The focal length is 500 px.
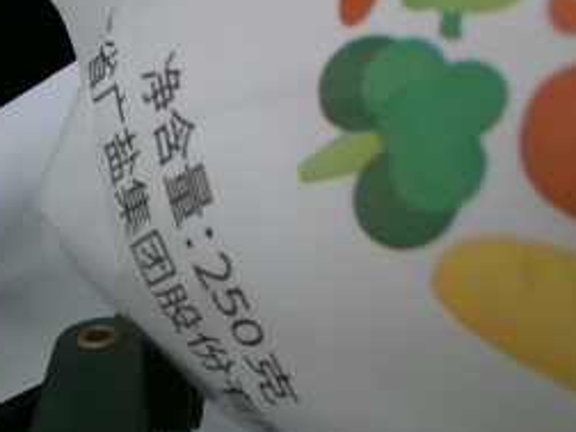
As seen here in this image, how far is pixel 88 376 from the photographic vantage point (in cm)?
7.3

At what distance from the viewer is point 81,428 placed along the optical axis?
0.206 feet

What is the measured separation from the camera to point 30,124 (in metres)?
0.340

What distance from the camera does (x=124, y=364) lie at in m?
0.076

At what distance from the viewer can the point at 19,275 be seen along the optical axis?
9.42 inches

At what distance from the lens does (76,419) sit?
0.064m

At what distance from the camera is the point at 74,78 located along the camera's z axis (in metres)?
0.363

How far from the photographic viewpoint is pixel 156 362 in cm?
8.4

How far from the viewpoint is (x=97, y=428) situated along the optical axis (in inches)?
2.48
